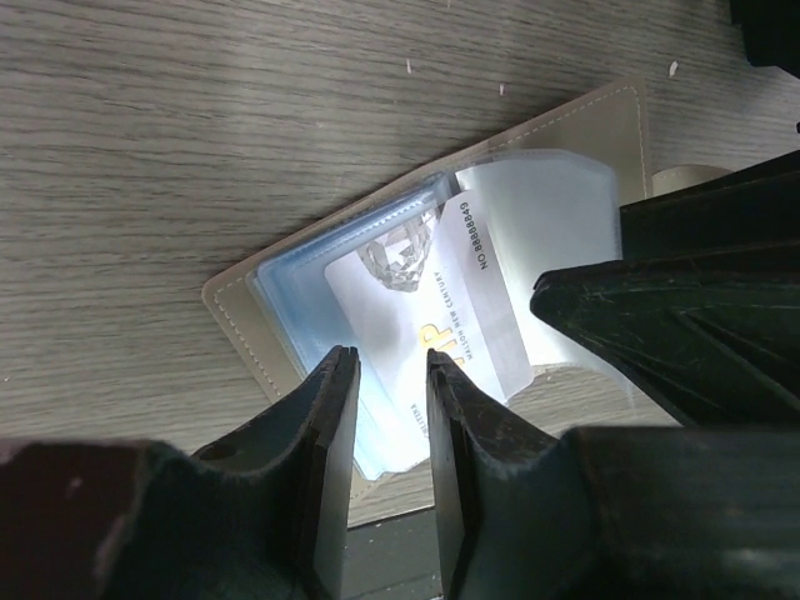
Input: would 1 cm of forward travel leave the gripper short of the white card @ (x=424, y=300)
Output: yes
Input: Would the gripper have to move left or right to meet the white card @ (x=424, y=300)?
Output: Hmm, right.
